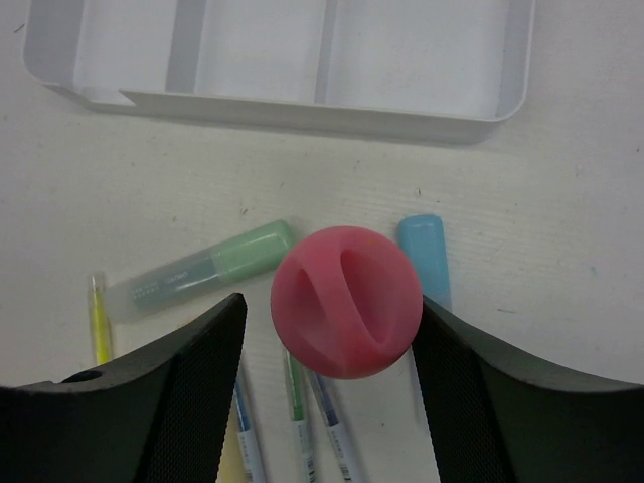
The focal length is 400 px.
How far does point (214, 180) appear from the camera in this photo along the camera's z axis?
0.771 ft

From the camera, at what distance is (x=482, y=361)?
0.09 metres

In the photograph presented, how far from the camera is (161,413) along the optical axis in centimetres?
7.7

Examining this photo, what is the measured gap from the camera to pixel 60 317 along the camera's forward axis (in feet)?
0.79

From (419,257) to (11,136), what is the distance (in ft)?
0.86

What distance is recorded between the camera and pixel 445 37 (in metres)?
0.22

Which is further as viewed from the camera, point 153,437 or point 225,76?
point 225,76

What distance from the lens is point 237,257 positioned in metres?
0.22

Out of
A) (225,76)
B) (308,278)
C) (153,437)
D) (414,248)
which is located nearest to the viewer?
(153,437)

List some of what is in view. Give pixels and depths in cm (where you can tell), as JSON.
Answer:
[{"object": "mint green marker", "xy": [216, 267], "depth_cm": 21.9}, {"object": "thin pale yellow pen", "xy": [98, 322], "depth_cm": 23.8}, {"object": "clear tray", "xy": [282, 106]}, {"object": "light blue marker", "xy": [423, 252], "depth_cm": 20.8}, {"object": "pink glue stick", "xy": [347, 302], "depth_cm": 9.9}]

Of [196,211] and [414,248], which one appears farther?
[196,211]

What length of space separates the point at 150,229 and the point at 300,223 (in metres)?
0.09

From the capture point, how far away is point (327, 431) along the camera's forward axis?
0.22 meters

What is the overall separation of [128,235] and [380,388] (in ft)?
0.57

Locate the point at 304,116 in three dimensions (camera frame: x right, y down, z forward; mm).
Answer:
(-14, -71, 214)

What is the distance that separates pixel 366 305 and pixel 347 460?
0.508ft

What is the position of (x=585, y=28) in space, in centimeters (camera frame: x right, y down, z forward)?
(14.3, -12.3, 21.9)

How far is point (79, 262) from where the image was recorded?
241 mm
